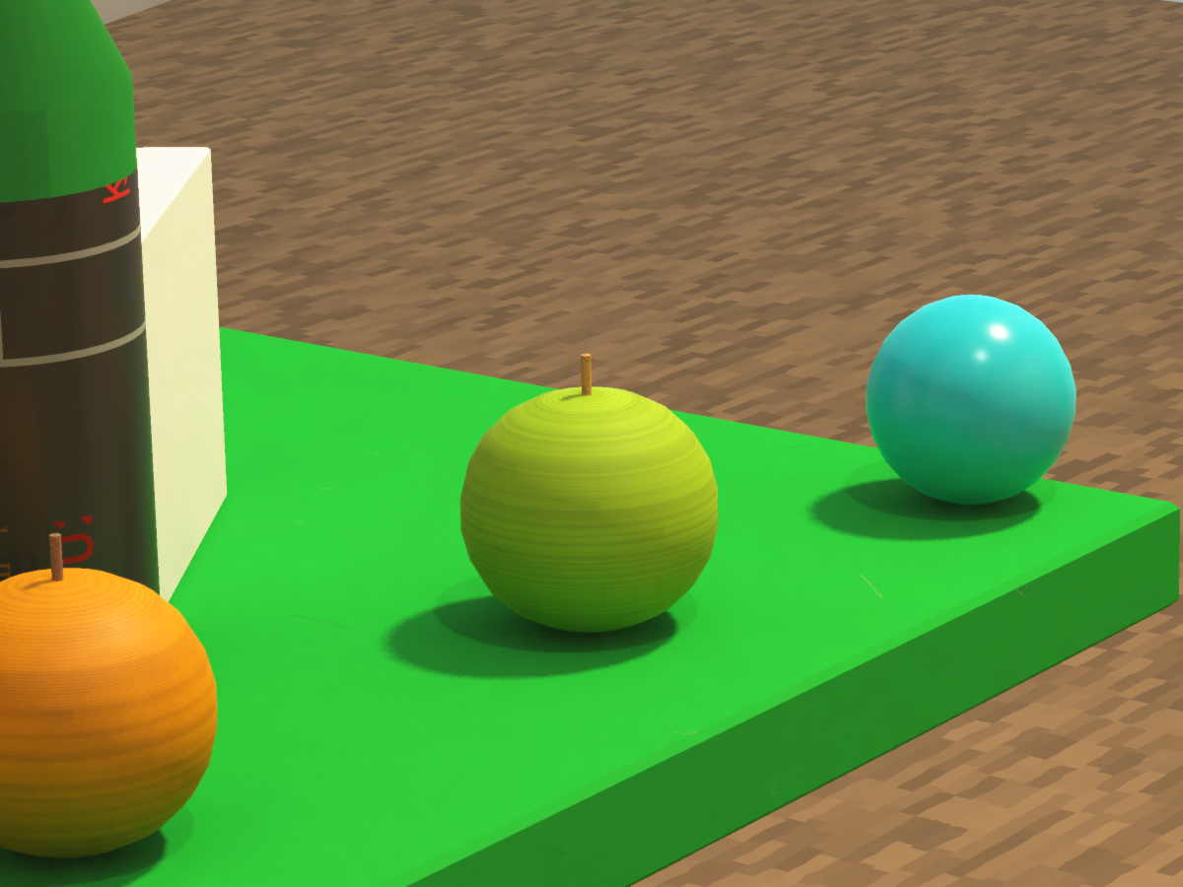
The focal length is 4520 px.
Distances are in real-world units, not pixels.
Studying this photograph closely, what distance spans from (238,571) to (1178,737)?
2.162 meters

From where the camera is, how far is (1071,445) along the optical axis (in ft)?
13.124

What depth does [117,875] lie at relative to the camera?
98.1 cm

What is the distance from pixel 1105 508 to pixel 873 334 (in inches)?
124.55

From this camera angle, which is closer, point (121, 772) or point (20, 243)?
point (121, 772)

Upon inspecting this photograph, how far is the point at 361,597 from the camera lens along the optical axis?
1163 mm

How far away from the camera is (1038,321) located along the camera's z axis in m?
1.217

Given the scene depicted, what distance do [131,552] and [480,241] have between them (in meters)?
3.708

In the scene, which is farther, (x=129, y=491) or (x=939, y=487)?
(x=939, y=487)

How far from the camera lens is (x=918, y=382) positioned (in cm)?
120.1

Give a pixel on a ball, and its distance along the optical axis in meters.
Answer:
(970,399), 1.196 meters

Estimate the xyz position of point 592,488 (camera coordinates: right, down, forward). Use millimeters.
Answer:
(0, 11, 1099)

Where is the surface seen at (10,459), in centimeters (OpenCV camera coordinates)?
(-13.6, 0.4, 105.7)

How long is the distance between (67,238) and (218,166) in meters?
4.132

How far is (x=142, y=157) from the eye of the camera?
121.2 cm

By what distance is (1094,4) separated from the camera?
5.974m

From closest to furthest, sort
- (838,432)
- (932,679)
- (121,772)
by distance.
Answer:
1. (121,772)
2. (932,679)
3. (838,432)

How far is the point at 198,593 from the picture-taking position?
116.9 cm
